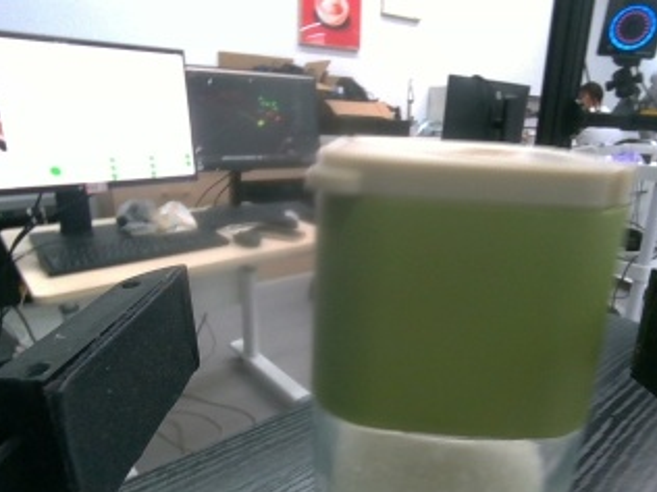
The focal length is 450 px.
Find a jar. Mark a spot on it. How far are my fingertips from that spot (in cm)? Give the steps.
Where the fingertips would meet: pixel (405, 280), depth ≈ 11.4 cm
Jar: pixel (460, 312), depth ≈ 7.9 cm
Forward = object depth - fingertip depth = 7.9 - 11.4 = -3.5 cm
Right of the fingertips ≈ 0.7 cm
Down from the fingertips ≈ 0.3 cm
Distance = √(forward² + right² + down²) = √((-3.5)² + 0.7² + 0.3²) = 3.6 cm
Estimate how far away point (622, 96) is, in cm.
113.1
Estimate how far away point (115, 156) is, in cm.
117.7
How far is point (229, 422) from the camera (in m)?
1.631
